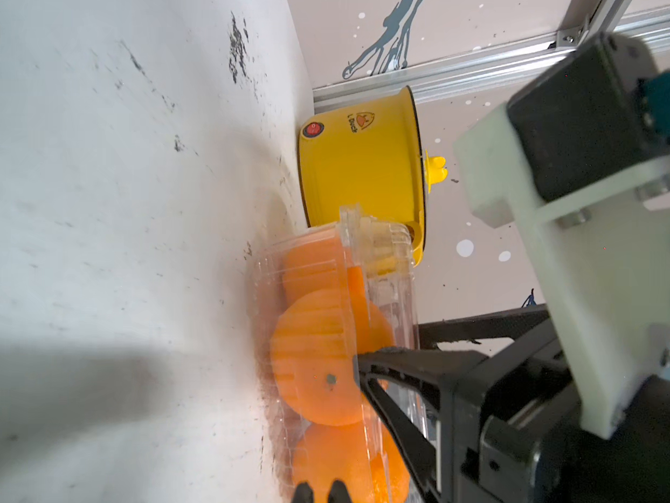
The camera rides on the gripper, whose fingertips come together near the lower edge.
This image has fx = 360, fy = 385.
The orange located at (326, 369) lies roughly 93 millimetres from the fingertips.
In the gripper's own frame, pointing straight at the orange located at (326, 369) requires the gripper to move down.
